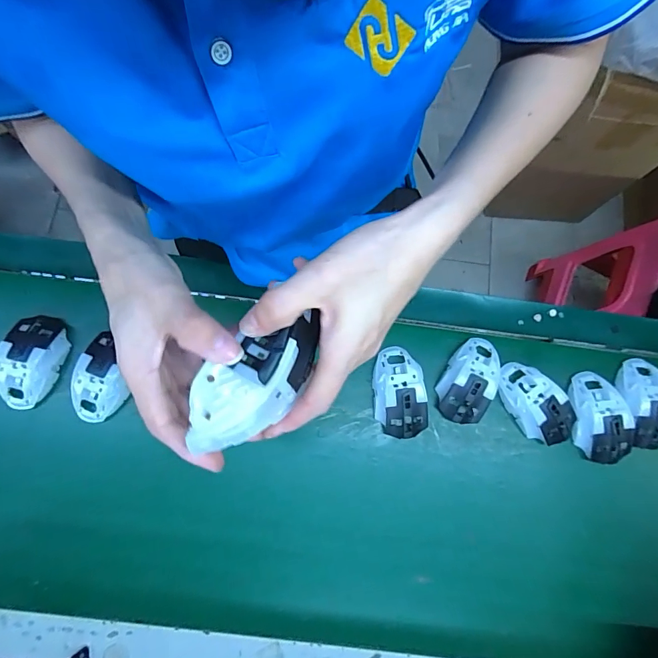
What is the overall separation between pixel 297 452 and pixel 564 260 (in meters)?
1.061

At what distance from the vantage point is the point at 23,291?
0.552m

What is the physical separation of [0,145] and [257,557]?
4.938 feet

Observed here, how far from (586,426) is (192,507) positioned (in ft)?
1.676

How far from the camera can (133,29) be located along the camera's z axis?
0.180 metres

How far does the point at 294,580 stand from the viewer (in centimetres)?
49.7

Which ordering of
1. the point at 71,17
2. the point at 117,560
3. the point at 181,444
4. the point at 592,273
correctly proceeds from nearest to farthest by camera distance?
the point at 71,17 → the point at 181,444 → the point at 117,560 → the point at 592,273

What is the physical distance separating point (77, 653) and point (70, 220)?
50.85 inches

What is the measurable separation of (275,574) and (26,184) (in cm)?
148.9

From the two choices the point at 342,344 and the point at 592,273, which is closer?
the point at 342,344

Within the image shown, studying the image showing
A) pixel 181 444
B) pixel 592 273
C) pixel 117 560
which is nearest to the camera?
pixel 181 444

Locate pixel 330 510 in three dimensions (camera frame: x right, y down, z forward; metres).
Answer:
(0.002, 0.233, 0.515)

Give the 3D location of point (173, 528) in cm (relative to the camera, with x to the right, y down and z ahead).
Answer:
(-19.0, 24.4, 49.0)

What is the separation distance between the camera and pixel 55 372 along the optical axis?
1.679ft

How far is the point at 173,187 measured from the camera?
253mm

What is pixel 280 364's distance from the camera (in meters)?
0.211

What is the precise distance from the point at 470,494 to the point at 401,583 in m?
0.139

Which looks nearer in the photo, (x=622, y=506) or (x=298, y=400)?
(x=298, y=400)

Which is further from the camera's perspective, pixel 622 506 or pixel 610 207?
pixel 610 207

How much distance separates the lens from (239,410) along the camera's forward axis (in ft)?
0.687

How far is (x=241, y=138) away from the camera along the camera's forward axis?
0.228 meters

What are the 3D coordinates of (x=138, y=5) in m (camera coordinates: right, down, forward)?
(-0.082, -0.139, 0.173)

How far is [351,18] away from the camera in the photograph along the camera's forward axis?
0.603 feet
